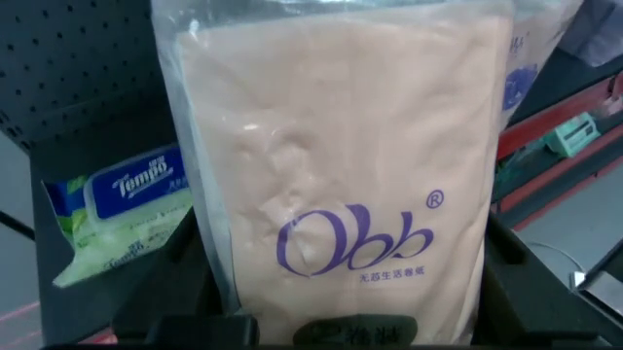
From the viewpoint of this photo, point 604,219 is 1417mm away.
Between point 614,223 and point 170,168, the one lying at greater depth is point 614,223.
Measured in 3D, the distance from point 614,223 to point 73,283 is 1947mm.
